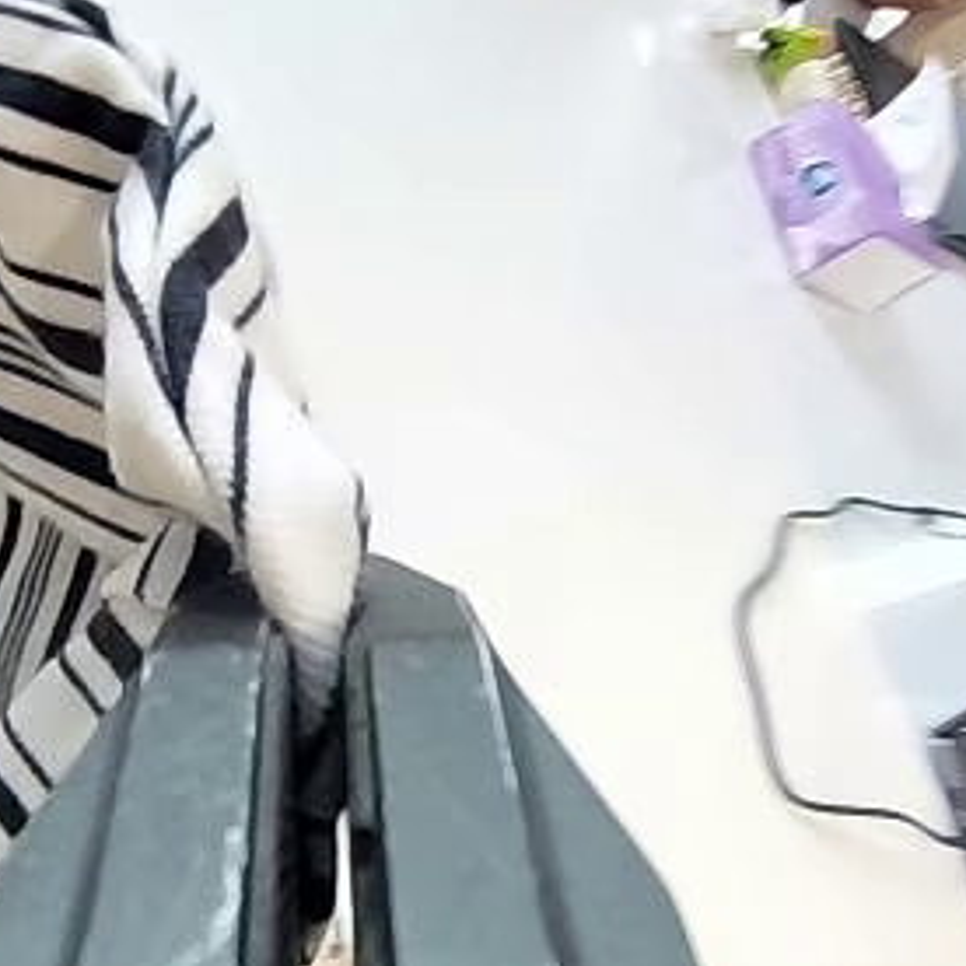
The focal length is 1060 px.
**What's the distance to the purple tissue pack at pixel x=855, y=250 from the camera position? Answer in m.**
about 0.718 m

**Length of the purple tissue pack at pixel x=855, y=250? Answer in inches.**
about 5.8 in

